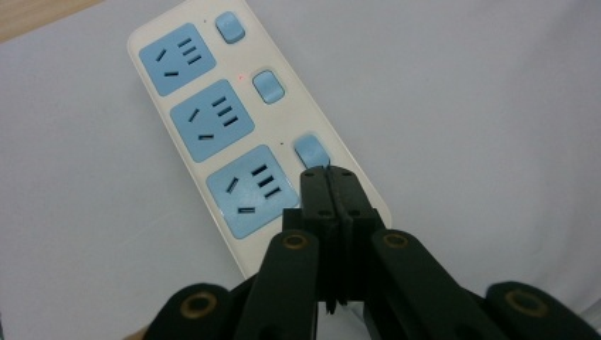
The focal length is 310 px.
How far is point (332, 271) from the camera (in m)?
0.080
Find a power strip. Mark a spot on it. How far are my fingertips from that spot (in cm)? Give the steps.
Where the fingertips would meet: pixel (326, 190), depth ≈ 11.4 cm
Power strip: pixel (213, 106), depth ≈ 15.5 cm
Forward = object depth − fingertip depth = 15.5 − 11.4 = 4.1 cm
Right of the fingertips ≈ -5.4 cm
Down from the fingertips ≈ -4.0 cm
Distance = √(forward² + right² + down²) = √(4.1² + (-5.4)² + (-4.0)²) = 7.9 cm
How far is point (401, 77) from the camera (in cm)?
18.2
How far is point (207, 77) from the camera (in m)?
0.160
